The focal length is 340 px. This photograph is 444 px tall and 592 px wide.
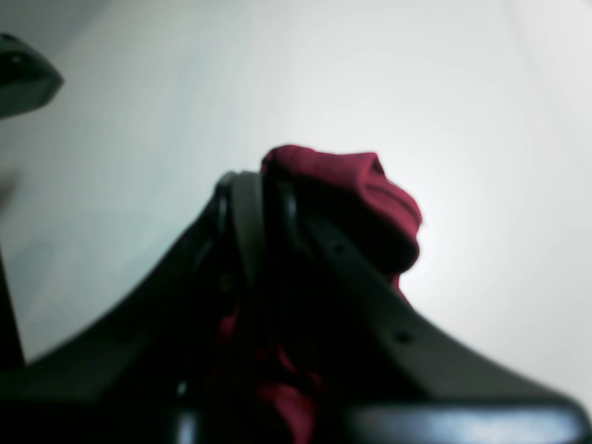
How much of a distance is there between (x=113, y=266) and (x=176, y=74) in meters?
0.176

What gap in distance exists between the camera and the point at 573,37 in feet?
1.216

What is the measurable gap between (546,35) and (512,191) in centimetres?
20.8

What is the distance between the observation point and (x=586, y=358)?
0.225 metres

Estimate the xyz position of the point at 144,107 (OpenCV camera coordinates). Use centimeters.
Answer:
(-12.6, -9.5, 27.1)

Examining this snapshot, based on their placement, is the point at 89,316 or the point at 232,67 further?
the point at 232,67

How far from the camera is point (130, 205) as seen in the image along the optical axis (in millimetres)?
234

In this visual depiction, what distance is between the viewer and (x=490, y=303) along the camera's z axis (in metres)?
0.234

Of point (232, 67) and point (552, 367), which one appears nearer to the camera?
point (552, 367)

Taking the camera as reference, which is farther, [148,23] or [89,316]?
[148,23]

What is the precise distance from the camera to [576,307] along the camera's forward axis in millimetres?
240

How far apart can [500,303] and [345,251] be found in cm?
20.0

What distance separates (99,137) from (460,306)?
0.952 ft

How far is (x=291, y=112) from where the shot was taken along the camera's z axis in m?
0.286

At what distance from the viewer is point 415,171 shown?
0.275 metres

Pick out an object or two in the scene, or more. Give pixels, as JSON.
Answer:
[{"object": "t-shirt", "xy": [356, 185]}]

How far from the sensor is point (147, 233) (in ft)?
0.743

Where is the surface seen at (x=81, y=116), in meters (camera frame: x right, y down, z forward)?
(-0.175, -0.086, 0.260)
